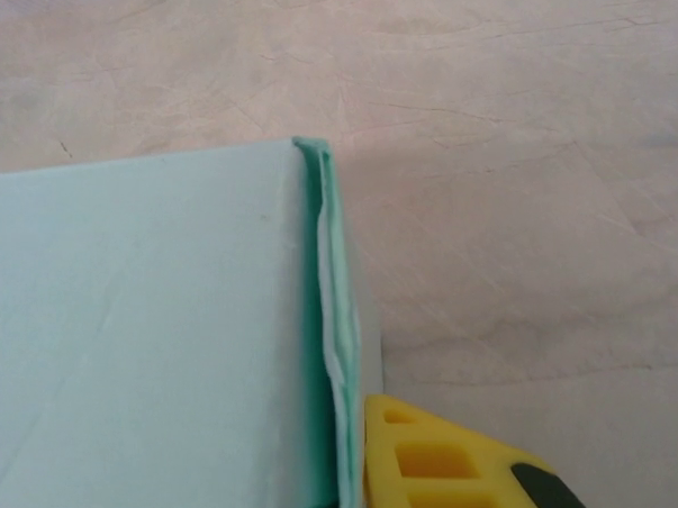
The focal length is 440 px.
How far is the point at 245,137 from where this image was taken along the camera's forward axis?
0.667 feet

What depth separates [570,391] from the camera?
0.12 meters

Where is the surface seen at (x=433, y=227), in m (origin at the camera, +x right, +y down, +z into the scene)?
(0.033, -0.009, 0.156)

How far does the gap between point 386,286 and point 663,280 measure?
3.24 inches

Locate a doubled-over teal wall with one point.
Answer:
(339, 352)

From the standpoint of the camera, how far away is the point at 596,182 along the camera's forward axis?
14.7 centimetres

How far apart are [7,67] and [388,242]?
0.31 meters

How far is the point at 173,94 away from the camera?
234 millimetres

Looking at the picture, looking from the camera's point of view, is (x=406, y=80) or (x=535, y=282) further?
(x=406, y=80)

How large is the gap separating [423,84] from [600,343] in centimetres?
12.3

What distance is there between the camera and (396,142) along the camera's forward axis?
0.18 metres

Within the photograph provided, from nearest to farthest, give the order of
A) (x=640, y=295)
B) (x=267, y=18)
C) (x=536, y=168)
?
1. (x=640, y=295)
2. (x=536, y=168)
3. (x=267, y=18)

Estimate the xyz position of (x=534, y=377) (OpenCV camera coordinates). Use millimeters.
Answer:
(56, 35, 126)

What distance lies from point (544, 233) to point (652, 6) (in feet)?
0.37

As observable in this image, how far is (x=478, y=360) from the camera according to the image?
13.2 centimetres

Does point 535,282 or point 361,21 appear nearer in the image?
point 535,282

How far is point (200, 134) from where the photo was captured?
0.699 feet

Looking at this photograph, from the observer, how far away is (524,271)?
14.0 centimetres
